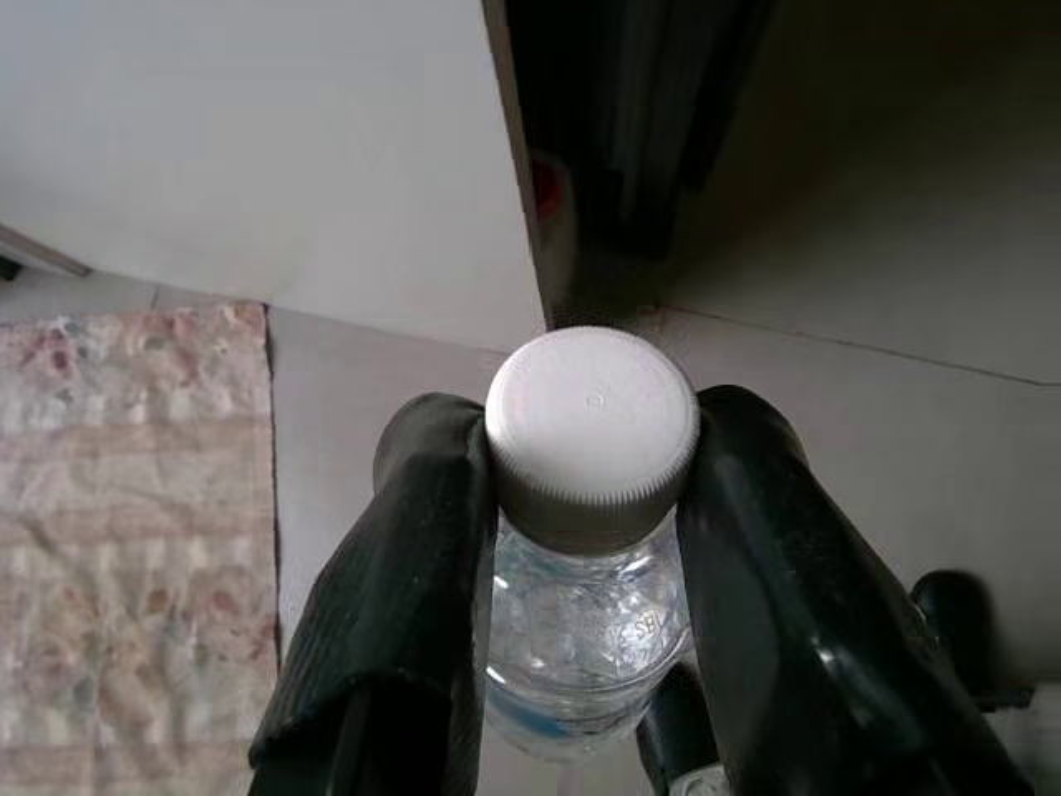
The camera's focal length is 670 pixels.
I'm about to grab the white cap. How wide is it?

Best guess: 26 mm.

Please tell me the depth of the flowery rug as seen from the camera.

Roughly 757 mm from the viewpoint.

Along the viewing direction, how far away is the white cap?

The depth is 85 mm.

